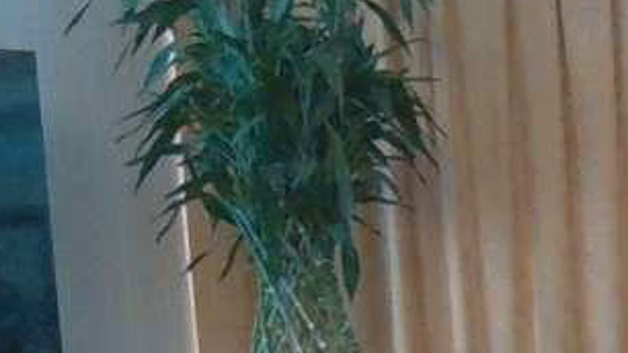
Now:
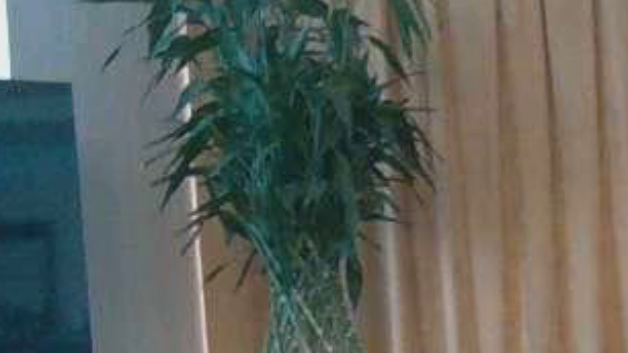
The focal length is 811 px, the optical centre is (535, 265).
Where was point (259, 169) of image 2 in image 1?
[242, 146]
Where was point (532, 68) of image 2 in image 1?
[544, 37]
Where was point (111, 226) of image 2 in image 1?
[88, 210]
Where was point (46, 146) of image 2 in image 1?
[6, 122]
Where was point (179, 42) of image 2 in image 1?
[156, 5]
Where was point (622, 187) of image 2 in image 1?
out of view
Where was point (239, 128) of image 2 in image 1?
[218, 100]
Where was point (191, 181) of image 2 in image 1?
[169, 160]
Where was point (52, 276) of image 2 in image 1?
[15, 265]
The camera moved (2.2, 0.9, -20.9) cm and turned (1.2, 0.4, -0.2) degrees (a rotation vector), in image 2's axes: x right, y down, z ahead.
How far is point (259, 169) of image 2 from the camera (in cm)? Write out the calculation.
In image 1: (242, 146)
Lens distortion: small
Corrected for the turn = (242, 146) rotated by (-1.2, -0.4, 0.2) degrees = (237, 162)
Parallax in x = 237 - 259 = -22 px
Pixels from centre = 237 - 535 = -298 px
Depth = (focal length · move right - pixels from centre · move ahead) / parallax = (811 · 2.2 - (-298) · (-20.9)) / (-22) = (1784.2 - 6228.2) / (-22) = -4444 / (-22) = 202.0 cm
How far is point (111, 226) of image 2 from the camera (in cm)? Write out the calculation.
In image 1: (88, 210)
Lens distortion: small
Corrected for the turn = (88, 210) rotated by (-1.2, -0.4, 0.2) degrees = (81, 225)
Parallax in x = 81 - 111 = -30 px
Pixels from centre = 81 - 535 = -454 px
Depth = (focal length · move right - pixels from centre · move ahead) / parallax = (811 · 2.2 - (-454) · (-20.9)) / (-30) = (1784.2 - 9488.6) / (-30) = -7704.4 / (-30) = 256.8 cm
